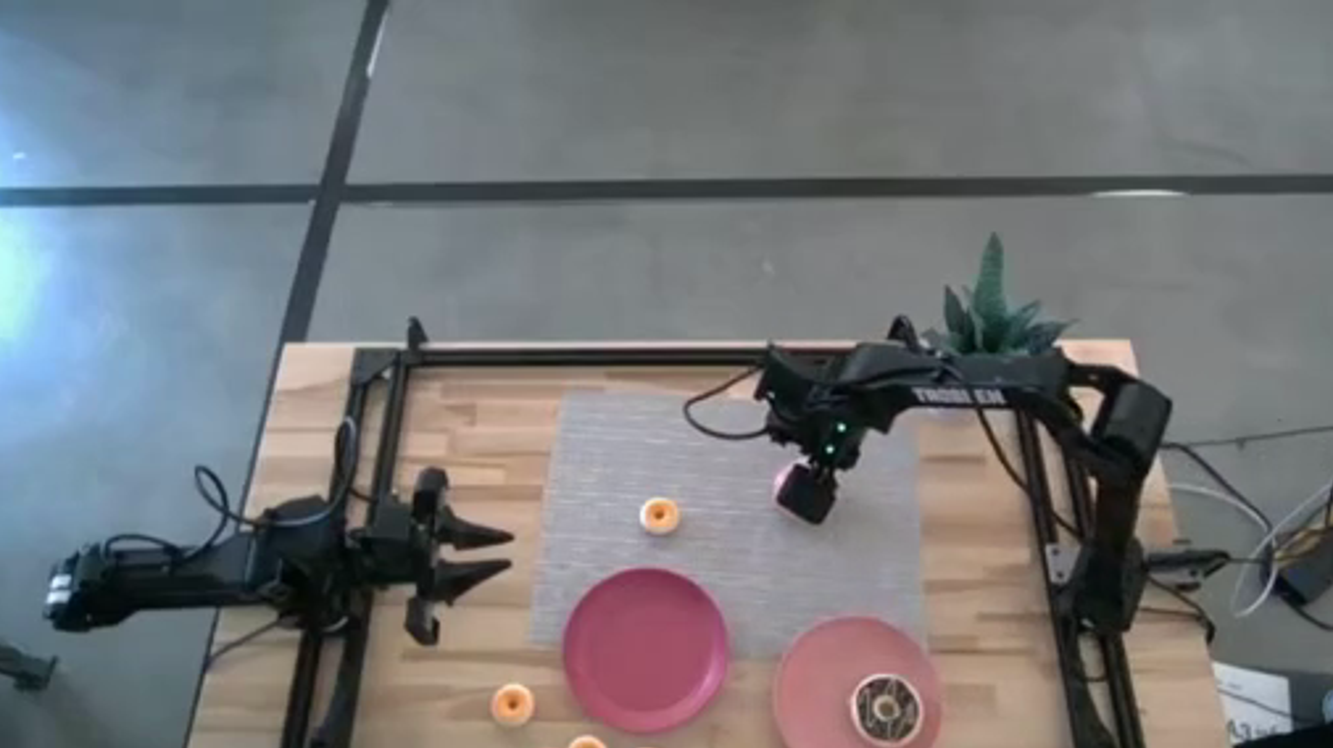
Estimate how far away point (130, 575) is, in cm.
85.3
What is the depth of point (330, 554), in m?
0.81
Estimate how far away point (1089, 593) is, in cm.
91.4
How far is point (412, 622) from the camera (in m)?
0.82
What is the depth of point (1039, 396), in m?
0.72
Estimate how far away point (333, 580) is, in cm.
86.5
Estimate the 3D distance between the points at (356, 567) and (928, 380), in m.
0.60
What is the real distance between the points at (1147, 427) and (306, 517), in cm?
75.6
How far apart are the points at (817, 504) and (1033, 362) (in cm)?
31.9
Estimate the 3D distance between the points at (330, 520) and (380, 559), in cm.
7.1
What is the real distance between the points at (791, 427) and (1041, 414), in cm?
32.0
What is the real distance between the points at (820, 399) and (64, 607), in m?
0.82
